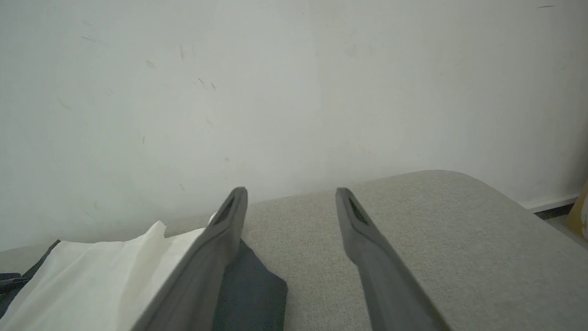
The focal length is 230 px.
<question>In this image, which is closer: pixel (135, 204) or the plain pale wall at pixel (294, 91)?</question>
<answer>The plain pale wall at pixel (294, 91), it seems.</answer>
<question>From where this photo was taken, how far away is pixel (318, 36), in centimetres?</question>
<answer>Somewhere near 39.4 centimetres.</answer>
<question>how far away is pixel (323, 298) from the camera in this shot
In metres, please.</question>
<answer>I'd say 0.221 metres.</answer>
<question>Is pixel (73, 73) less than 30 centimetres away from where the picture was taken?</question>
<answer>Nope.</answer>
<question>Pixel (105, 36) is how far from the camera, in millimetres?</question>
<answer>Around 375 millimetres.</answer>
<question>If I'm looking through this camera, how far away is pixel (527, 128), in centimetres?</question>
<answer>The depth is 49.8 centimetres.</answer>
